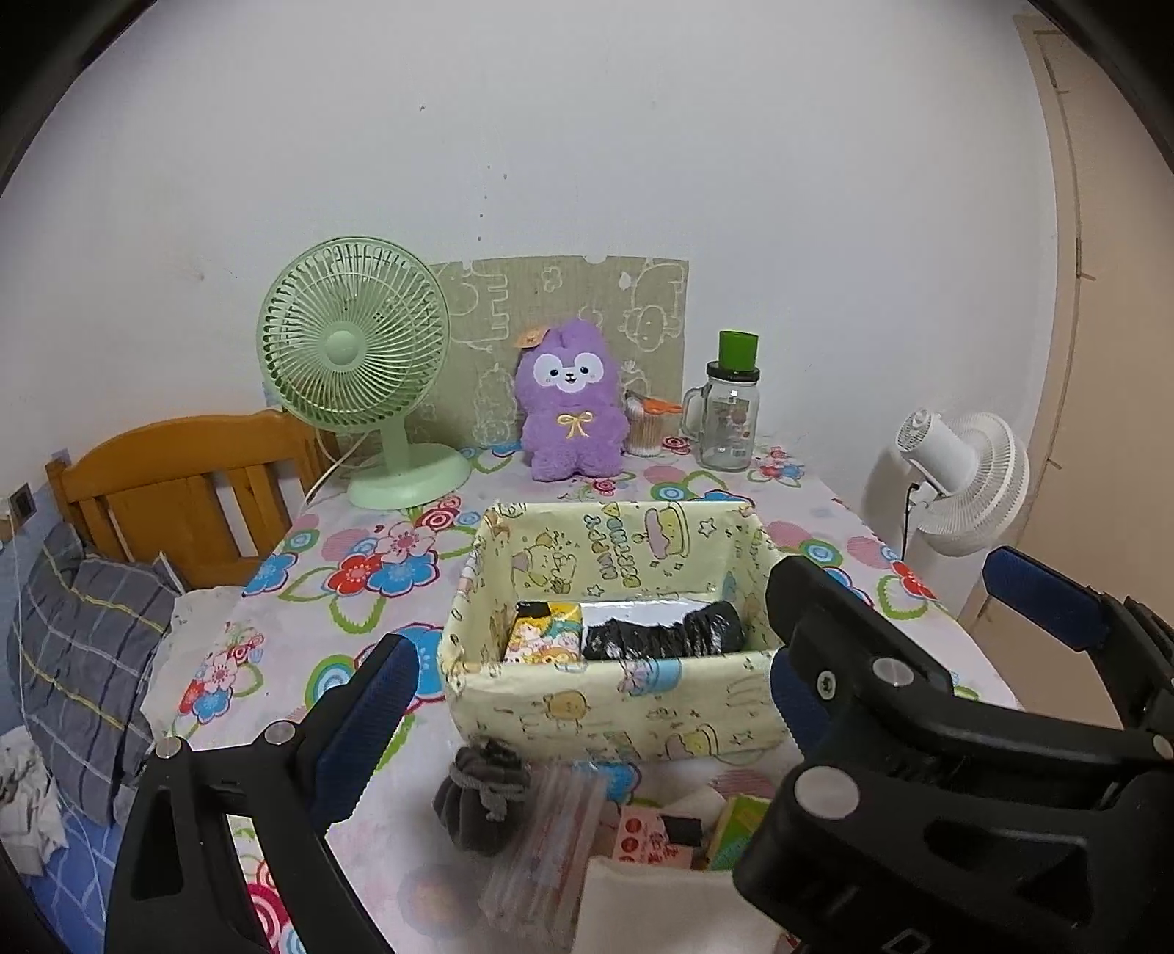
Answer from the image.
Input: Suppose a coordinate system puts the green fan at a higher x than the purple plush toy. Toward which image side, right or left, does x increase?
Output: left
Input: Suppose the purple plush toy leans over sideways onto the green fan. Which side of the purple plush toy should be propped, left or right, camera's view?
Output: left
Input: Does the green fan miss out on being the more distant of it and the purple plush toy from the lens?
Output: yes
